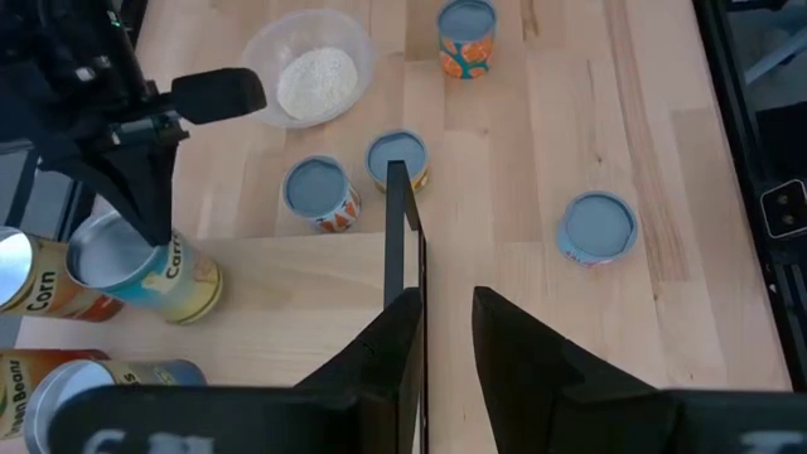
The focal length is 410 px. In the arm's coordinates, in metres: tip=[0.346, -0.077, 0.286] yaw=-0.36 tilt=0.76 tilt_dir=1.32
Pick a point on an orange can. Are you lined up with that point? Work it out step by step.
Orange can: at (40, 294)
Going straight down, the gripper lands at: (455, 375)
Gap right in the picture: about -0.318 m
Gap up in the picture: about 0.055 m
Picture right, in the arm's axes = (cos(yaw), sin(yaw)) = (cos(-0.36), sin(-0.36)) = (0.936, -0.352)
Picture up, in the arm's axes = (-sin(yaw), cos(yaw)) = (0.352, 0.936)
Move = gap right * picture right + gap up * picture up = -0.318 * (0.936, -0.352) + 0.055 * (0.352, 0.936) = (-0.278, 0.163) m
New position = tip + move = (0.346, -0.077) + (-0.278, 0.163) = (0.068, 0.086) m
Distance to move = sqrt((-0.278)^2 + 0.163^2) = 0.322 m
Lined up (within 0.02 m)? 0.322 >= 0.02, so no
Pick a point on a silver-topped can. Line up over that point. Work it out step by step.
Silver-topped can: at (320, 196)
Going straight down, the gripper lands at: (455, 375)
Gap right in the picture: about -0.119 m
Gap up in the picture: about 0.160 m
Picture right, in the arm's axes = (cos(yaw), sin(yaw)) = (cos(-0.36), sin(-0.36)) = (0.936, -0.352)
Picture up, in the arm's axes = (-sin(yaw), cos(yaw)) = (0.352, 0.936)
Move = gap right * picture right + gap up * picture up = -0.119 * (0.936, -0.352) + 0.160 * (0.352, 0.936) = (-0.055, 0.192) m
New position = tip + move = (0.346, -0.077) + (-0.055, 0.192) = (0.291, 0.115) m
Distance to move = sqrt((-0.055)^2 + 0.192^2) = 0.200 m
Lined up before moving (within 0.02 m)? 0.200 >= 0.02, so no
